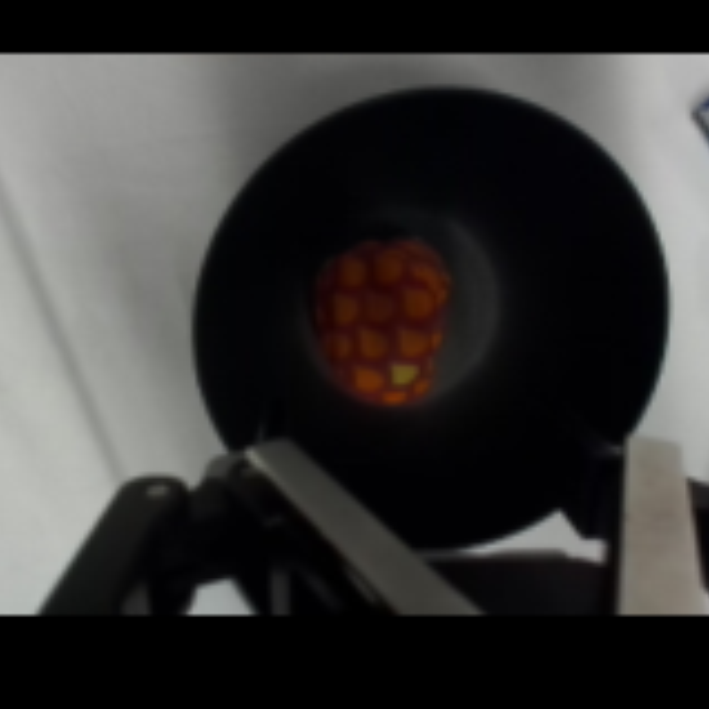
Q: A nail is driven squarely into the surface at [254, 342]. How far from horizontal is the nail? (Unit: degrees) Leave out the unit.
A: 29
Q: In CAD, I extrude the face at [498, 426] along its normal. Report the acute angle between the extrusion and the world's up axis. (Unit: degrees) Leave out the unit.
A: 56
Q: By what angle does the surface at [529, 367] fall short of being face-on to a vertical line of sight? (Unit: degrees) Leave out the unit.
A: 53
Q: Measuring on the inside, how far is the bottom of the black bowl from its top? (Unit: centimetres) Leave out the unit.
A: 5.9
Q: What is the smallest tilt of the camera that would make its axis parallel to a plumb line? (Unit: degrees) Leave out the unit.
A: 16
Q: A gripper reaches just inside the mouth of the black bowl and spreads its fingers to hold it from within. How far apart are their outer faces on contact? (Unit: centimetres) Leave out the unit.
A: 15.7
